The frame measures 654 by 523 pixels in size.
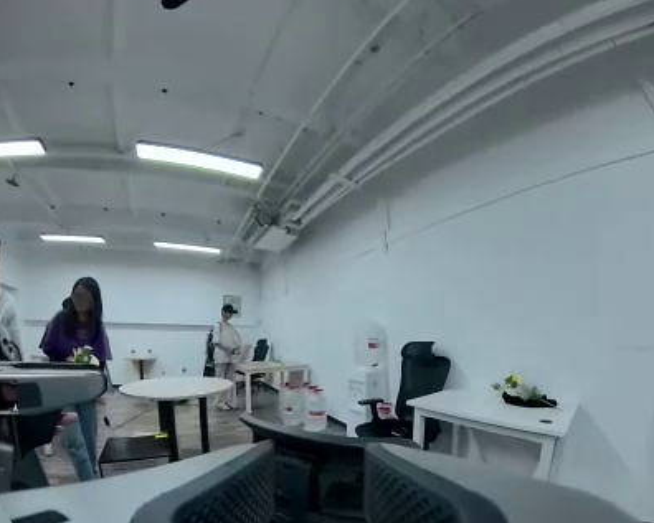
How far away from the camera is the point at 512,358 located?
61.17 inches

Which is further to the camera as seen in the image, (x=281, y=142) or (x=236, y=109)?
(x=281, y=142)

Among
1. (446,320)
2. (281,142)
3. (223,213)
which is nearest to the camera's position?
(446,320)

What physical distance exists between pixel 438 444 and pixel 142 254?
24.293ft

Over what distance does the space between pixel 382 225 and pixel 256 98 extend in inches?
88.19

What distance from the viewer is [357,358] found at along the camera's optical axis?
2.684 meters

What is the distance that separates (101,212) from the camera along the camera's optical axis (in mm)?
4505

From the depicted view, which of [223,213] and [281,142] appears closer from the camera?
[281,142]

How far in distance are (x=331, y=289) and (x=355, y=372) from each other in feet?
5.212

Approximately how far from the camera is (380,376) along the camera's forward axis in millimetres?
2542

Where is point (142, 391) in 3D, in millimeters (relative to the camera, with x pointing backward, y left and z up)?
(-1656, 1616, -1068)

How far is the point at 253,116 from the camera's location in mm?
3194

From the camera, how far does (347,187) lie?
314.3 cm

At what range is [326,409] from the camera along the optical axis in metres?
3.330

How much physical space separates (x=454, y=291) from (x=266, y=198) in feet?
12.108

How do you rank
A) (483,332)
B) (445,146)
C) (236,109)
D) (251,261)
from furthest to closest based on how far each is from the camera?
(251,261), (236,109), (445,146), (483,332)

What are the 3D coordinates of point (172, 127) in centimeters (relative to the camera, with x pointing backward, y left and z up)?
(-312.7, 211.4, 199.2)

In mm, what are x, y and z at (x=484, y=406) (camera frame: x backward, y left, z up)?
(-1285, -1035, -875)

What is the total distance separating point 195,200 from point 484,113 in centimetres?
480.4

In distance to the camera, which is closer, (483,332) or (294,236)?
(483,332)

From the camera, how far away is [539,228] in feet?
5.343

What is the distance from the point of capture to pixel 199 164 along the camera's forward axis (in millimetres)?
2643

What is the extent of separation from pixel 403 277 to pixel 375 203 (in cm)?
120.0
